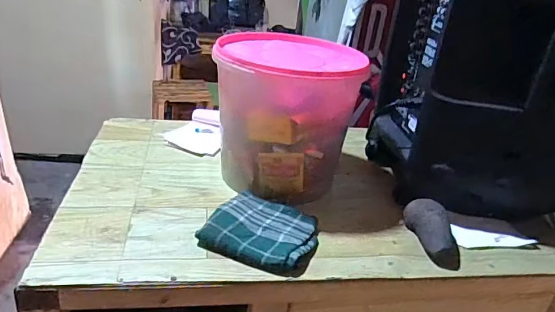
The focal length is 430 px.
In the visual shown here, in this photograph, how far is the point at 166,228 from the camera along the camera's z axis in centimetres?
64.1

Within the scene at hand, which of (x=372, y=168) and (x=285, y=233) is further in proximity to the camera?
(x=372, y=168)

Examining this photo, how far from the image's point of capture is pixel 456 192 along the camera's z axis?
0.728 meters

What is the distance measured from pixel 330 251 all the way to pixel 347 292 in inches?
2.40

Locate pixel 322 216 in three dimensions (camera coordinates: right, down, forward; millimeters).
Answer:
(77, 102, 732)

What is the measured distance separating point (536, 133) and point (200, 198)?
21.43 inches

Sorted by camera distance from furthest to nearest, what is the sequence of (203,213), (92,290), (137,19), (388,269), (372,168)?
1. (137,19)
2. (372,168)
3. (203,213)
4. (388,269)
5. (92,290)

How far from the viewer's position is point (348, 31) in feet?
3.779

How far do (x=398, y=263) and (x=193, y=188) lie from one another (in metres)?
0.358

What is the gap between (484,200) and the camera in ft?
2.366

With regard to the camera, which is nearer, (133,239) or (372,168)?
(133,239)

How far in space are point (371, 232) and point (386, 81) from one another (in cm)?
31.5

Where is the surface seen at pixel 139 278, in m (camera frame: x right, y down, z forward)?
(-0.175, 0.154, 0.542)

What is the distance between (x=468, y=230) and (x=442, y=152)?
0.136 metres

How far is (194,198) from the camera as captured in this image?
0.720 metres

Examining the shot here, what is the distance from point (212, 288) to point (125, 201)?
0.747 feet

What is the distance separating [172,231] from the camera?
0.634 m

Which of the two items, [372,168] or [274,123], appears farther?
[372,168]

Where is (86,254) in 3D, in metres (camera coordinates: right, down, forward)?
(-0.252, 0.129, 0.567)

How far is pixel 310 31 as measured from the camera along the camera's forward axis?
4.764 ft

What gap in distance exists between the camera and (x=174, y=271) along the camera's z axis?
55.9cm

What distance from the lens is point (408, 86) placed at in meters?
0.810

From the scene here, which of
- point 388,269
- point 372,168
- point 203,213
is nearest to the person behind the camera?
point 388,269
